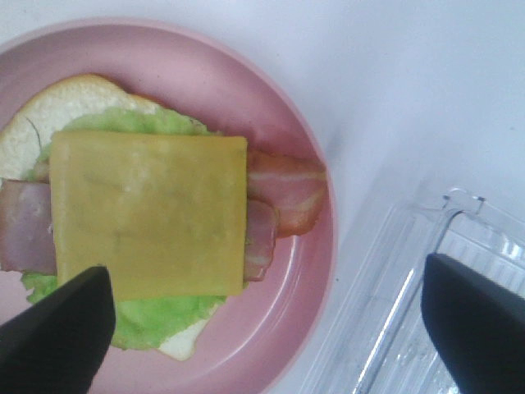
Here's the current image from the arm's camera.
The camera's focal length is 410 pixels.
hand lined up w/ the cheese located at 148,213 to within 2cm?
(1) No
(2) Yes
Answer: (1)
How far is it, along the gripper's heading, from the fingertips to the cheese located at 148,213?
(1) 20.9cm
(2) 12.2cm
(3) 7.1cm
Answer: (3)
